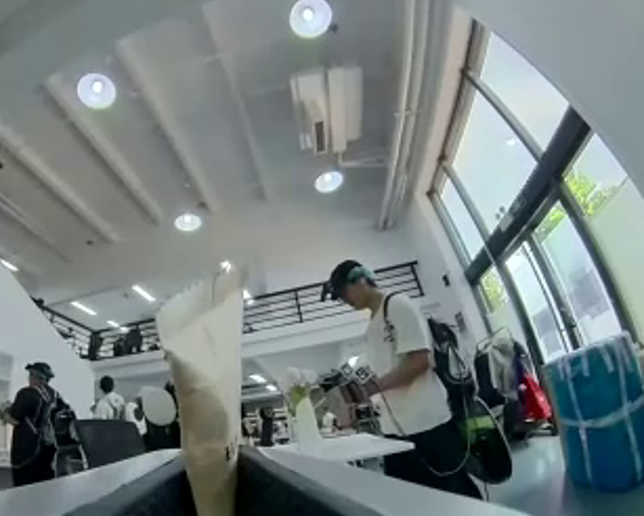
Compare the depth of point (x=221, y=152) and point (x=460, y=57); which is closer to the camera? Tell me briefly. Going with point (x=460, y=57).
Compare the depth of point (x=156, y=372) and point (x=349, y=78); which is closer to the camera? Tell me briefly. Going with point (x=349, y=78).
Point (x=324, y=162) and point (x=349, y=78): distance in feet? No need to be exact. Answer in a sentence. It comes to 6 ft.
Give the depth of point (x=97, y=263) relative to the camera. (in feet) No need to be exact. Tell me briefly. Roughly 19 ft from the viewpoint.
